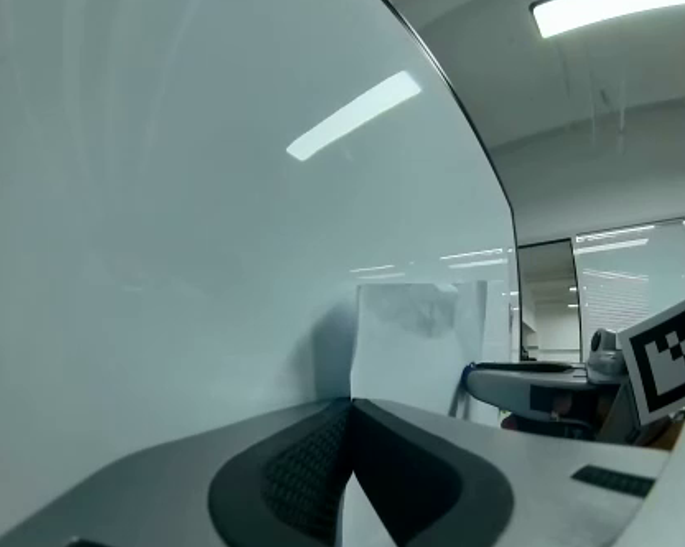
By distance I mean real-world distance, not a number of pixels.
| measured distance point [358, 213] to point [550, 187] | 3009 millimeters |
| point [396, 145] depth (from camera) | 165 millimeters |
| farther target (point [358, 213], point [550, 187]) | point [550, 187] |
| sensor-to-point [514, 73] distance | 1520 millimeters |
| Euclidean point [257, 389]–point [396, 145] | 172 millimeters |
